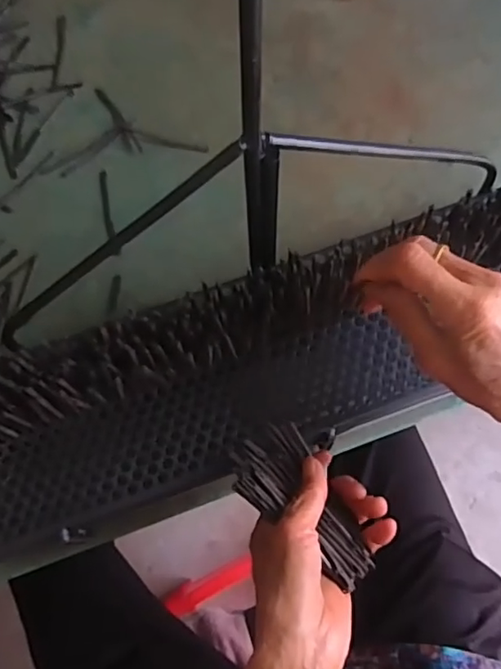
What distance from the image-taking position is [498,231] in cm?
43.9

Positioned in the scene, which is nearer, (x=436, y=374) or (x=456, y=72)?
(x=436, y=374)

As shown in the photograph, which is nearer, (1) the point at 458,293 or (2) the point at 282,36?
(1) the point at 458,293

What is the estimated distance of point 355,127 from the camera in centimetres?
60.5

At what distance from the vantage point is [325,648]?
31.6 centimetres

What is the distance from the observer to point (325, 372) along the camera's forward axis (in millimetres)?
666

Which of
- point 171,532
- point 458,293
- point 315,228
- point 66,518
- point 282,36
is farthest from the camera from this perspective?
point 171,532

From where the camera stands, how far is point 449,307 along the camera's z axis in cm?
31.4

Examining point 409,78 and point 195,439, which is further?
point 409,78

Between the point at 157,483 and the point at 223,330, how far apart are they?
0.405ft

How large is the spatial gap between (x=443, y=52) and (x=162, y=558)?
0.911m

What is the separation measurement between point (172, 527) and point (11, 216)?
672 millimetres

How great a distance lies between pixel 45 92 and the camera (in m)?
0.630

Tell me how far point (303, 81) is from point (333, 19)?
0.096 m

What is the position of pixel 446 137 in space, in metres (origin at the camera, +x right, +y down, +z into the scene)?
(0.206, -0.205, 0.595)

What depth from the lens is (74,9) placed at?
2.178 feet

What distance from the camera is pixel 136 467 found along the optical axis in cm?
42.1

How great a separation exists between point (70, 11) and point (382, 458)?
0.608 metres

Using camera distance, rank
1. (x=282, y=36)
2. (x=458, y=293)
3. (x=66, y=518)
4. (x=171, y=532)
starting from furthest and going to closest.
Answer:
(x=171, y=532), (x=282, y=36), (x=66, y=518), (x=458, y=293)

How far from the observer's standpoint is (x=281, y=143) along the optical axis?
12.92 inches

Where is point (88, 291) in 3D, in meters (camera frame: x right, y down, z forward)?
(-0.158, -0.041, 0.561)

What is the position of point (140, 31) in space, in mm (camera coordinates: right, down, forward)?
(-124, -341, 655)

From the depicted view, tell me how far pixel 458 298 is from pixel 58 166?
0.454 m
